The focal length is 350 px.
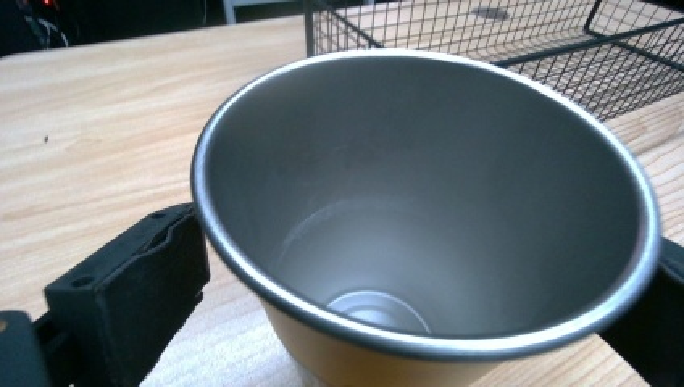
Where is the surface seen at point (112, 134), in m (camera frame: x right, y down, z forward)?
(-0.167, -0.043, 0.252)

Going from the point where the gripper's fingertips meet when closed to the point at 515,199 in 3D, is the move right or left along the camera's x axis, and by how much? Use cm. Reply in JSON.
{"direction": "right", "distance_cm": 3.9}

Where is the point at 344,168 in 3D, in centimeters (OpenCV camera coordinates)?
(0.1, -0.8, 11.5)

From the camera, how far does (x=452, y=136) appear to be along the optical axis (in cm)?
10.7

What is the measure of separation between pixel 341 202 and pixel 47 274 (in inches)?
6.23

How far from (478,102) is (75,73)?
1.188 ft

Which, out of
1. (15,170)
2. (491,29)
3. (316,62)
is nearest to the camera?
(316,62)

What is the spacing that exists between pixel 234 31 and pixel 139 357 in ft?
1.309

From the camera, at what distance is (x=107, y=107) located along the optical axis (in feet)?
0.908

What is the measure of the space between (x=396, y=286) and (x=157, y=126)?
0.220m

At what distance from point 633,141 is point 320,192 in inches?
10.95

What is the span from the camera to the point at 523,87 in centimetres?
8.7

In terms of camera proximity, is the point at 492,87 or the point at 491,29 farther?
the point at 491,29

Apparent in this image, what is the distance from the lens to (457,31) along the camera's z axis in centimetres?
41.2

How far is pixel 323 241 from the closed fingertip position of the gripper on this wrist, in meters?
0.023

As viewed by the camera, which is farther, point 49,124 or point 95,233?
point 49,124

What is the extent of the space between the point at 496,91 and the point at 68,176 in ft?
0.822

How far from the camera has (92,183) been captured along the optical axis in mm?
217

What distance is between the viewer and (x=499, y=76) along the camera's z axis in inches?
3.49

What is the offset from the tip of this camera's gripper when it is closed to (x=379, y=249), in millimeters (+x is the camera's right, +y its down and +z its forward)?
(5, 14, 19)

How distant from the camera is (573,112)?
8.2cm

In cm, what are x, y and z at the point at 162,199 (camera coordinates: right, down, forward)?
(-10.8, 0.3, 20.9)

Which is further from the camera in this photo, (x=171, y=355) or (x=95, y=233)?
(x=95, y=233)

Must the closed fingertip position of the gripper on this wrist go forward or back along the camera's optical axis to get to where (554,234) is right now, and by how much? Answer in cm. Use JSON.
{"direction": "back", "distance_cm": 2.8}

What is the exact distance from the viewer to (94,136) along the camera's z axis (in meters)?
0.250

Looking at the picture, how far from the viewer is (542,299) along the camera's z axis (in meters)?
0.076

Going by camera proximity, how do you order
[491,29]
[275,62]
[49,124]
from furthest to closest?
[491,29]
[275,62]
[49,124]
